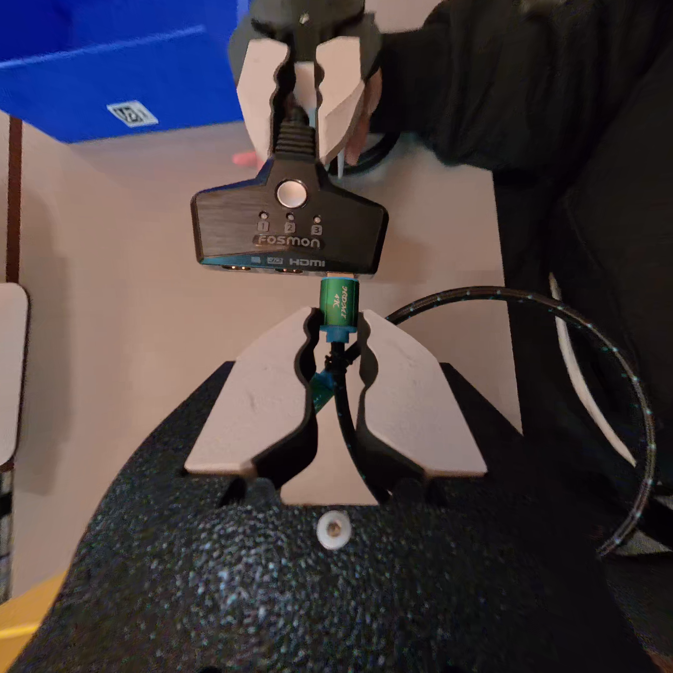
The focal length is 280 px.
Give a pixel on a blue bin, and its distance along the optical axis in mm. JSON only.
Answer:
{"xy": [109, 73], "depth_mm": 266}

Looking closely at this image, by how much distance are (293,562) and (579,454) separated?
1.250ft

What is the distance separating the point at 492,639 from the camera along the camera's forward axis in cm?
3.8

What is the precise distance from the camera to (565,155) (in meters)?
0.280

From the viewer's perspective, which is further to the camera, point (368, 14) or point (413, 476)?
point (368, 14)

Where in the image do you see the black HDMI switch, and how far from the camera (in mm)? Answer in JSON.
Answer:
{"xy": [287, 225], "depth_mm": 145}

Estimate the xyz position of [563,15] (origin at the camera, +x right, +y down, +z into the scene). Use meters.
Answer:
(0.181, -0.256, 0.225)

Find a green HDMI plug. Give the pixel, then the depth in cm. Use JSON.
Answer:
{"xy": [338, 302], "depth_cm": 13.8}

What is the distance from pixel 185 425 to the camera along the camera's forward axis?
7.2 cm

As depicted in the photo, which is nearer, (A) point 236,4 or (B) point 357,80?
(B) point 357,80

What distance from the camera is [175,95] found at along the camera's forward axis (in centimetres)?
29.5

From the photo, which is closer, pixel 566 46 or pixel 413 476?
pixel 413 476

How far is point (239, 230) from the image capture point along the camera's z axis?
0.143m

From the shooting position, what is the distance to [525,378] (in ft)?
1.029

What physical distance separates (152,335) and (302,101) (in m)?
0.286

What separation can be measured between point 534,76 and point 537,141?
0.050m

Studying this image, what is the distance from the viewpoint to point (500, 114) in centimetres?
24.8

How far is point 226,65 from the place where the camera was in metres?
0.262

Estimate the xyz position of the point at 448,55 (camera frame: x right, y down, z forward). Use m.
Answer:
(0.093, -0.236, 0.236)

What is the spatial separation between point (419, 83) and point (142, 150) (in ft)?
1.087
